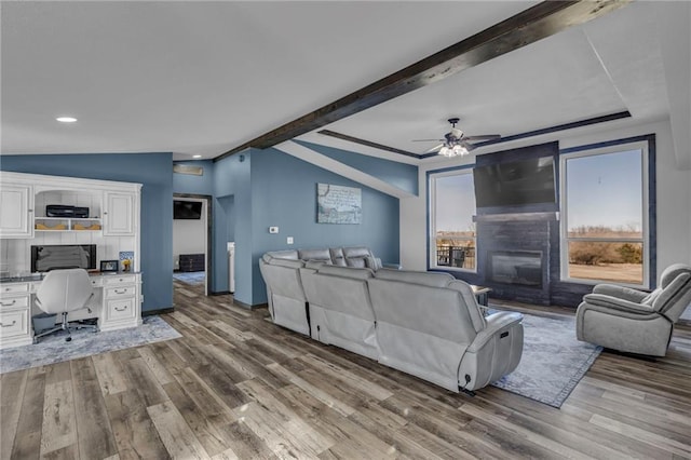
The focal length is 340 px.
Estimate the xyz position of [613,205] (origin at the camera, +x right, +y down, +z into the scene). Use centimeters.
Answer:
(430, -39, 542)

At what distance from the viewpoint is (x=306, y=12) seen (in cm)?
200

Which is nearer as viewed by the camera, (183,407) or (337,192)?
(183,407)

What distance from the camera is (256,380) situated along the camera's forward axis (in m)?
3.01

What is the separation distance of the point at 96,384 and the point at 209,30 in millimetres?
3021

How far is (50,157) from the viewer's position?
4.46m

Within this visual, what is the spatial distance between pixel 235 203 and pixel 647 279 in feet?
21.8

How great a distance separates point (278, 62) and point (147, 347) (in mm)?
3413

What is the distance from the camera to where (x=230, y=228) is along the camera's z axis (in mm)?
7008

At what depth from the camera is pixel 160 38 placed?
2.02 metres

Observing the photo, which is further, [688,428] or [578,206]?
[578,206]

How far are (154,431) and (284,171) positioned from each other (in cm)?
447

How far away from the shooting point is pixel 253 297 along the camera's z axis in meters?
5.54

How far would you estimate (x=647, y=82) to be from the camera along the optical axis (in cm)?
341

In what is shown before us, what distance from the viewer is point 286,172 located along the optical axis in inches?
238

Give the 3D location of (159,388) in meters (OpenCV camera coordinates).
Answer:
(-1.58, 1.34, 2.87)

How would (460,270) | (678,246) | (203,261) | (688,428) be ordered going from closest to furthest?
1. (688,428)
2. (678,246)
3. (460,270)
4. (203,261)

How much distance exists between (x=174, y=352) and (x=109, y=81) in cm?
272

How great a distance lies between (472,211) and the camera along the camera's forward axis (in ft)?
23.5

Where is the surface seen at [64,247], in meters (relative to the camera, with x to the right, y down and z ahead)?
(-3.76, 0.24, 4.52)

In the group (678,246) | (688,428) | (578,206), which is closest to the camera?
(688,428)

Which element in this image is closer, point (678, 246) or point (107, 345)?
point (107, 345)

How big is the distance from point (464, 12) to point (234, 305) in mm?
5346
